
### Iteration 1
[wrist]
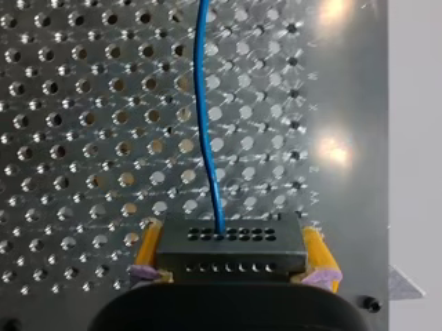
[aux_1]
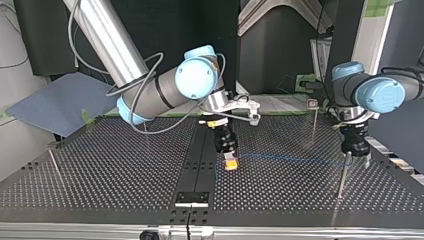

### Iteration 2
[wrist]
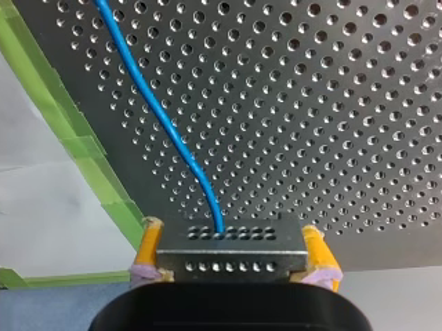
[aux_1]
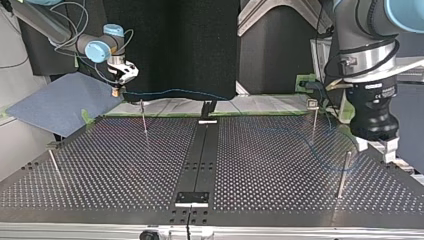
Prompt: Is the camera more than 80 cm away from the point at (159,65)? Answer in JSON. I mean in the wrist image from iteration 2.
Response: {"estimate": false}

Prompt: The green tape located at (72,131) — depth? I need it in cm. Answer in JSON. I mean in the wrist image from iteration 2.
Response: {"estimate_cm": 40.4}


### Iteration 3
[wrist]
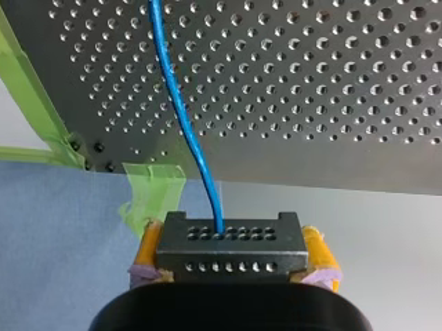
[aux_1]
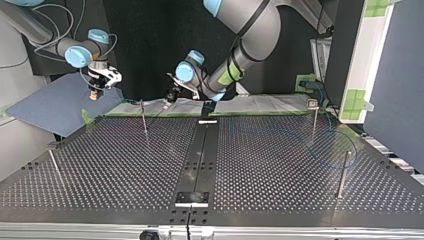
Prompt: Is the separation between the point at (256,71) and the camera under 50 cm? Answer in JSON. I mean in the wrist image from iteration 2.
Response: {"estimate": true}

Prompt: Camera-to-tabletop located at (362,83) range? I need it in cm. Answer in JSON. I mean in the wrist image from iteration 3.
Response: {"estimate_cm": 31.4}

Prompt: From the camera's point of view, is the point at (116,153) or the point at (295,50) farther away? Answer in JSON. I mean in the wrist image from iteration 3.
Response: {"estimate": "point at (116,153)"}

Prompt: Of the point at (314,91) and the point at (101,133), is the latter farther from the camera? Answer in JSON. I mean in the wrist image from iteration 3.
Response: {"estimate": true}

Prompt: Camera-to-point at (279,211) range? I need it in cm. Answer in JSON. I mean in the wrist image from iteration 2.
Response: {"estimate_cm": 42.5}

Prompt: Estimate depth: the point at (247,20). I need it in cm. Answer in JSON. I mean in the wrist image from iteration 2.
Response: {"estimate_cm": 29.5}

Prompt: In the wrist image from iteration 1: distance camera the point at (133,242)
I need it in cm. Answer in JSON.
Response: {"estimate_cm": 27.5}

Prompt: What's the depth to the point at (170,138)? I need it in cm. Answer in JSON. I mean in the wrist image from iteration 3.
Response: {"estimate_cm": 40.6}

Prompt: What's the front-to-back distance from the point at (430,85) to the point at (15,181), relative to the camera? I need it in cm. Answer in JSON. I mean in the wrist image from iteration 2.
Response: {"estimate_cm": 17.3}

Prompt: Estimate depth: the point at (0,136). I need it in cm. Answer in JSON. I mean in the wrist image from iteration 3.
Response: {"estimate_cm": 46.7}

